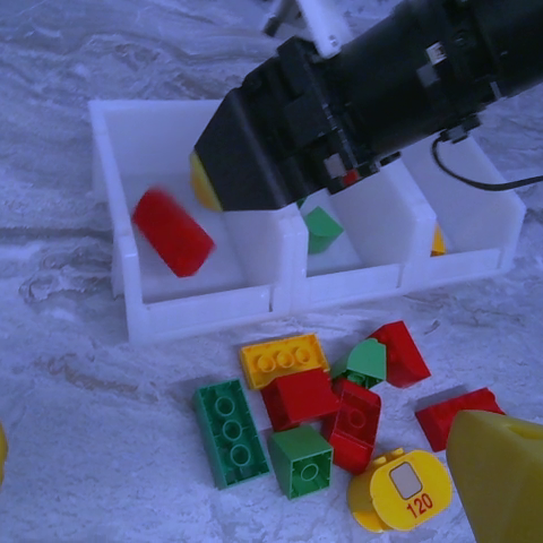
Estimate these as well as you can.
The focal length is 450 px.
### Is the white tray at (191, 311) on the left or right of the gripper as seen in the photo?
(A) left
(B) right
A

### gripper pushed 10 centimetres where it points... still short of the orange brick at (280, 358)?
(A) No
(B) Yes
B

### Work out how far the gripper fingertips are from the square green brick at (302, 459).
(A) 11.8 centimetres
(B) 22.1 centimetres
B

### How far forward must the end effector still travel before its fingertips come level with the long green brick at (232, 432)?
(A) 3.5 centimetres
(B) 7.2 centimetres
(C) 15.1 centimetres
C

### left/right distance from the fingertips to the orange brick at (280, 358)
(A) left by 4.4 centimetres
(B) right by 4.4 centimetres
B

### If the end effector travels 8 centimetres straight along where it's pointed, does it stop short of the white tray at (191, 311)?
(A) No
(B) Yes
B

